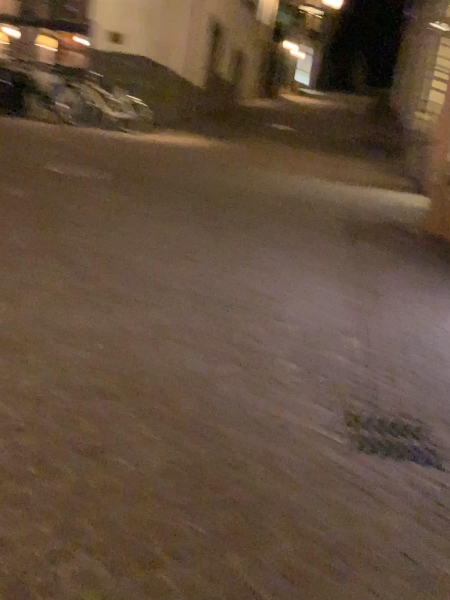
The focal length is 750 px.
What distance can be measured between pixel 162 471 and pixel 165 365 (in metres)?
1.05

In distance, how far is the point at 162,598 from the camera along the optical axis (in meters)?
1.90

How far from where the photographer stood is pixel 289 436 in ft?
10.1

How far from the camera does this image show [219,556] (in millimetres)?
2133

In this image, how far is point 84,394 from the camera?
3119 mm

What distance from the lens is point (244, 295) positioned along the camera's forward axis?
4.98 meters

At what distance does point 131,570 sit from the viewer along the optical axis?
2.00 m

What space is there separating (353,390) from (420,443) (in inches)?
21.7

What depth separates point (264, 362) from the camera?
3.89m

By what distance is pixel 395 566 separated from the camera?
7.31ft

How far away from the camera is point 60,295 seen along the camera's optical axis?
4.31 meters

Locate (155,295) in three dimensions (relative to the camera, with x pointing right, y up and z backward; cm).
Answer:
(-43, 3, -465)

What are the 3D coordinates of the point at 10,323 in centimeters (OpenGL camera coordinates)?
(-107, -12, -374)

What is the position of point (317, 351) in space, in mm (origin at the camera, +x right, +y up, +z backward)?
(519, -290, -4192)
